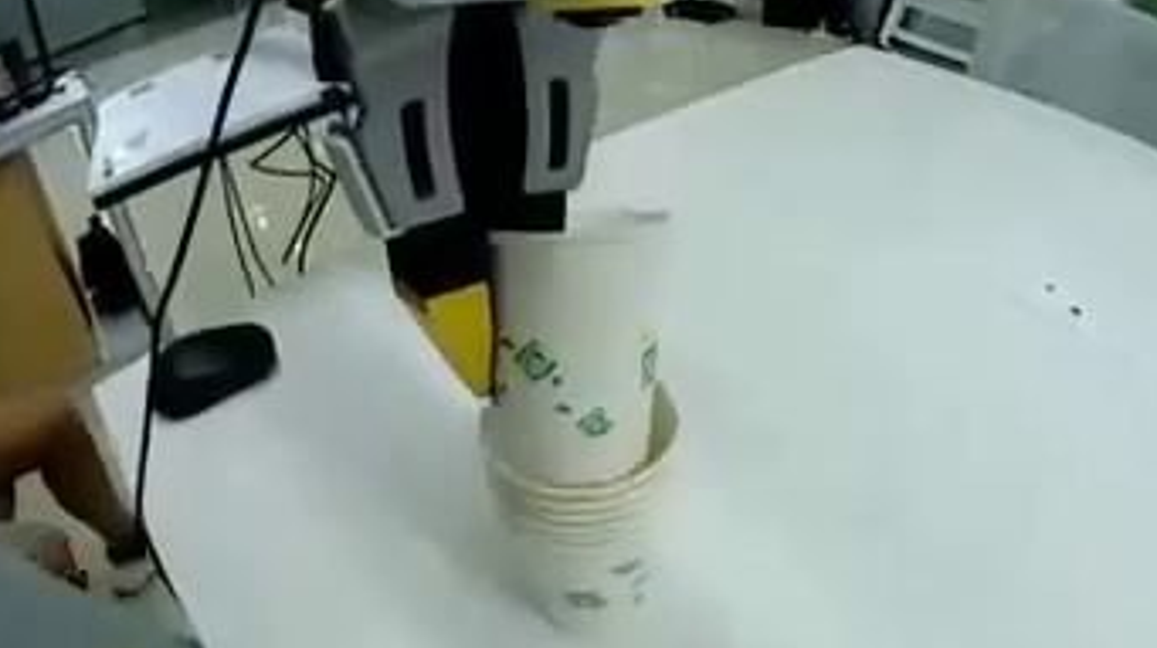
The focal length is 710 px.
Operator: Wiping the photo from its left edge toward its right edge, which gets reached sooner, the black mouse or the white paper cup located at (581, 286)?
A: the black mouse B: the white paper cup
Robot: A: the black mouse
Operator: Suppose the white paper cup and the black mouse trade spots. Would the white paper cup then be the one farther left in the image?
A: yes B: no
Robot: A: yes
Operator: If both were the same real size, which would look smaller in the photo: the black mouse or the white paper cup?
A: the white paper cup B: the black mouse
Robot: B: the black mouse
